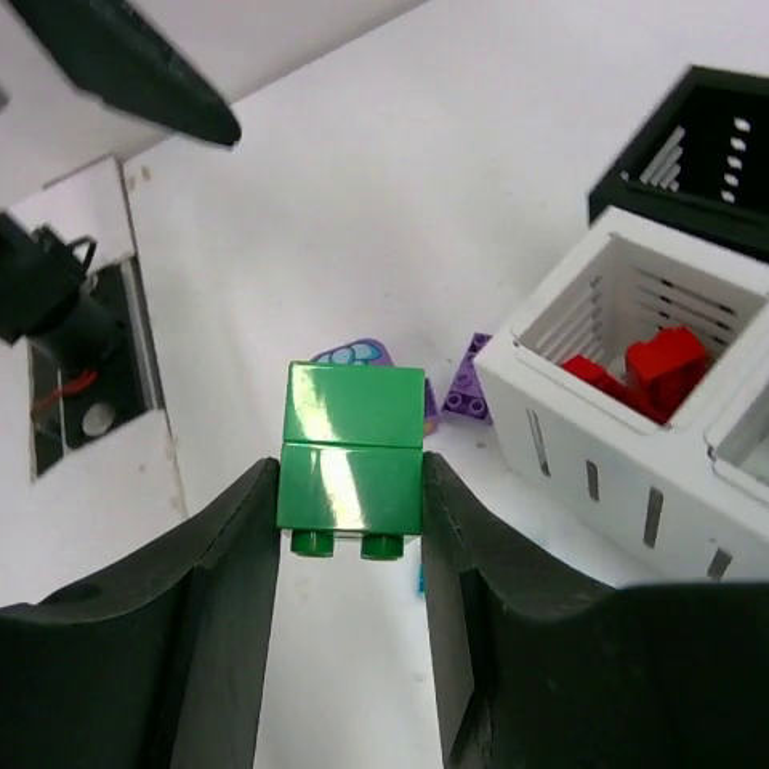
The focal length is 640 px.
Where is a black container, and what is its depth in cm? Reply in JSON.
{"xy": [764, 167], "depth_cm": 35.4}
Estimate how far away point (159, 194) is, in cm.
67.2
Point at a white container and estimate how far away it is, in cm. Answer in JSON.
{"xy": [676, 492], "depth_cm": 23.7}
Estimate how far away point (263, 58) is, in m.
0.713
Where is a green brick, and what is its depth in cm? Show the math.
Position in the image: (337, 404)
Endpoints: (286, 402), (424, 409)
Apparent span = sqrt((424 - 286)**2 + (409 - 402)**2) = 138 px
True span ~ 3.1 cm
Depth = focal length * true span / apparent span = 640 * 3.1 / 138 = 14.4 cm
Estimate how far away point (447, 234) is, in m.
0.511
